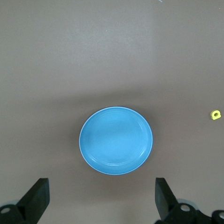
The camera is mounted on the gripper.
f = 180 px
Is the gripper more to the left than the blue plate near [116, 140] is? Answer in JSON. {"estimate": true}
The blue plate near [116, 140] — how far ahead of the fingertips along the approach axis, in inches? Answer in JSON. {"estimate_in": 13.6}
